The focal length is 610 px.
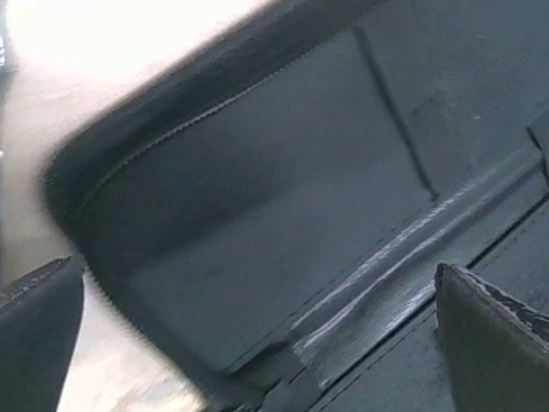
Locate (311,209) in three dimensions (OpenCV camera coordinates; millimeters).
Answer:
(12, 1, 192)

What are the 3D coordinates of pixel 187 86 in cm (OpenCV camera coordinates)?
(-2.3, -3.2, 16.0)

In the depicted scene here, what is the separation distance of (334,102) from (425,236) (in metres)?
0.061

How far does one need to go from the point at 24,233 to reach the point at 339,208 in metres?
0.093

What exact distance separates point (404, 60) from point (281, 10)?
0.151 ft

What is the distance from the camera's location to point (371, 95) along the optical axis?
189mm

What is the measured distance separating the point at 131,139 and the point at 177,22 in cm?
3.3

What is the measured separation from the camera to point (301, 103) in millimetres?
180

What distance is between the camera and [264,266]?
0.621ft

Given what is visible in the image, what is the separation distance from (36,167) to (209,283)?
0.060 metres

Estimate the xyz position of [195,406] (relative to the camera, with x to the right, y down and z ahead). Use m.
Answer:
(-0.026, 0.065, 0.202)

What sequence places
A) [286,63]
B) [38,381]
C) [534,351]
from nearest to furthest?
[534,351], [38,381], [286,63]

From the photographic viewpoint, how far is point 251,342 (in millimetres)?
192

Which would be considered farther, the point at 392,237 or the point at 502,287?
the point at 502,287

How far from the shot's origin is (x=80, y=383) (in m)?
0.180

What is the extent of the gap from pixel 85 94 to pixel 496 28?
13.6cm

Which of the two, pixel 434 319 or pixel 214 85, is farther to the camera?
pixel 434 319

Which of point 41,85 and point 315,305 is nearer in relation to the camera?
point 41,85

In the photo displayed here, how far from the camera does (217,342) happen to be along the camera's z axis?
18.8 cm

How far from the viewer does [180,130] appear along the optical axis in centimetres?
16.1

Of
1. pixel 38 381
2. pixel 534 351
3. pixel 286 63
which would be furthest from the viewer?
pixel 286 63

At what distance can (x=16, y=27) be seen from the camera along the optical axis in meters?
0.140

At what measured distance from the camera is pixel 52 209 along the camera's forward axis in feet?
0.516
